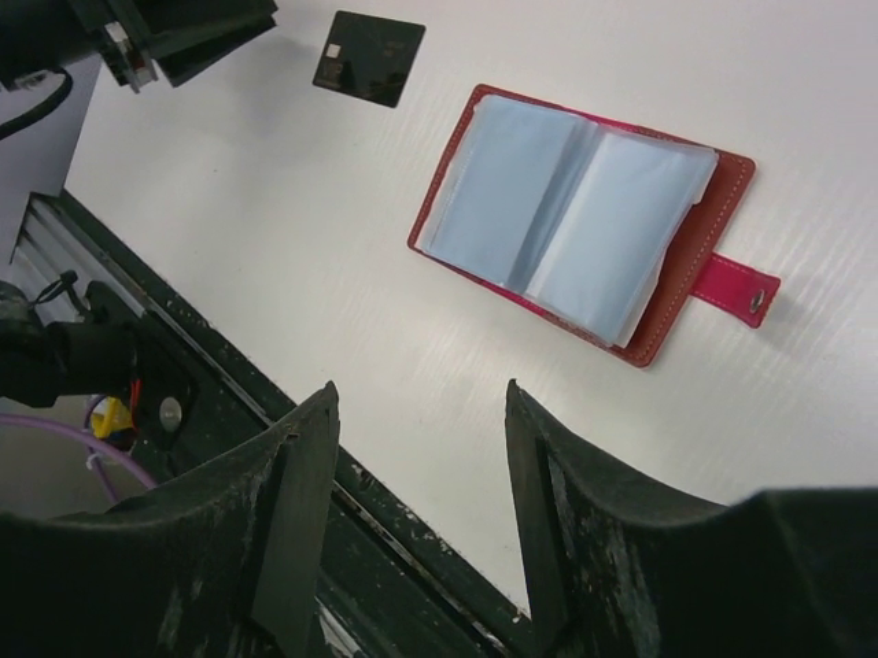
If y grows downward from the top of the photo, does the black card near (366, 58) have a smaller y than the wallet? Answer: Yes
From the camera's view, to catch the wallet before it topples sideways into the black card near (366, 58), put the support on its left or right side? Answer: Left
Which side of the black card near (366, 58) is the midpoint between the wallet and the black card near (366, 58), right or left? Answer: Right
After applying np.flipud to the image, which would appear higher, the black card near (366, 58) or the wallet? Answer: The wallet
